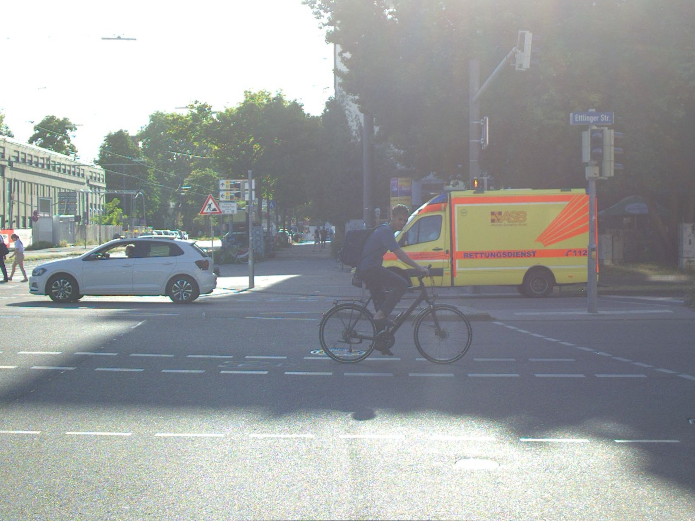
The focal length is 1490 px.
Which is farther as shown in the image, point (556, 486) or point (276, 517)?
point (556, 486)

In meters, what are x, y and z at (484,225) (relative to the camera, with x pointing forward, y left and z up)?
(37.21, -3.43, 0.88)

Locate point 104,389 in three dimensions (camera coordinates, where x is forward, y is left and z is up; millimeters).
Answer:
(14628, 2390, -1259)

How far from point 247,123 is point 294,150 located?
3.41 metres

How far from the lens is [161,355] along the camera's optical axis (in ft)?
60.0

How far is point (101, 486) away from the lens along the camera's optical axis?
922cm

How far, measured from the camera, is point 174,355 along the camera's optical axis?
720 inches

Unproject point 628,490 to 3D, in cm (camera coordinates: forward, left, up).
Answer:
(946, -179, -145)

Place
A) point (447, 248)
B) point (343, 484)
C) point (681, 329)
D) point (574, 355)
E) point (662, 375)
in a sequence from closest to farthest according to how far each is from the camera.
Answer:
point (343, 484), point (662, 375), point (574, 355), point (681, 329), point (447, 248)

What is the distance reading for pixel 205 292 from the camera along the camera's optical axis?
31.9 meters

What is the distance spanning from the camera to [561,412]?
13.2 m

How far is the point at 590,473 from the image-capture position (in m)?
10.0

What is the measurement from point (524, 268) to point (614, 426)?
25.1 m

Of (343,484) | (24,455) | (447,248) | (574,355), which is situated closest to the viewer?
(343,484)

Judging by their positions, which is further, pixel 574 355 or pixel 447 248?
pixel 447 248

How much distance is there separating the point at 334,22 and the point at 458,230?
57.0 ft

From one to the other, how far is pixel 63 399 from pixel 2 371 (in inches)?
98.3

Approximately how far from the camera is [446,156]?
1797 inches

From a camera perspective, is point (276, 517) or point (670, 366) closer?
point (276, 517)

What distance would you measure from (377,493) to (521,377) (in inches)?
292

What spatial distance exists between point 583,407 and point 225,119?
210 feet

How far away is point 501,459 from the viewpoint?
34.5 feet

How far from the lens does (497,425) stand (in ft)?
40.4
